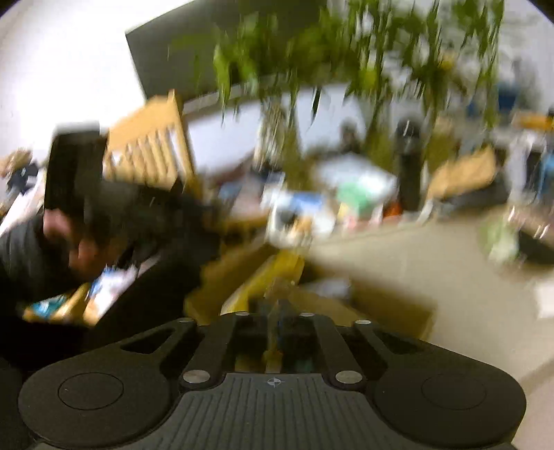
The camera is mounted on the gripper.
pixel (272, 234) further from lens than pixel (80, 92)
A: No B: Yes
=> A
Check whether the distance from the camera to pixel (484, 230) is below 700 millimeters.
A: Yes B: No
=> A
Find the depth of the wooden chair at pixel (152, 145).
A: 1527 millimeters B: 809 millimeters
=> B
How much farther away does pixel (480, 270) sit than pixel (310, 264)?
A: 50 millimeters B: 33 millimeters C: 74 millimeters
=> C
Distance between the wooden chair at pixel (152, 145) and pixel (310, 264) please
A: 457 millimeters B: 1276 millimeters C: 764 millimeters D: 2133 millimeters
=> C
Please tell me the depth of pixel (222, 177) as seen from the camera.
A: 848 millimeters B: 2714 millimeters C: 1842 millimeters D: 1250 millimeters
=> D
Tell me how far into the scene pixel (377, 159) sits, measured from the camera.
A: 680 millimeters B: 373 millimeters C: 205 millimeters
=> A
